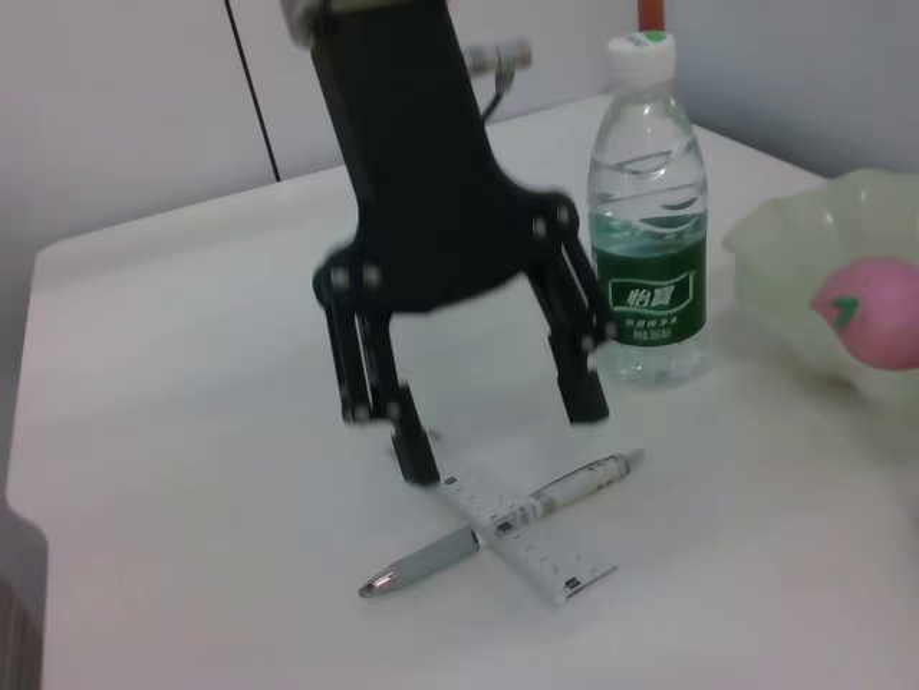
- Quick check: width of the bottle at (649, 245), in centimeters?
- 5.8 cm
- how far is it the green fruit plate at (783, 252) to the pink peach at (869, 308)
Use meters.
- 0.096 m
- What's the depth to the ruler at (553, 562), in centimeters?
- 36.8 cm
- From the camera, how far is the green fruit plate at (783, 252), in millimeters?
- 512 mm
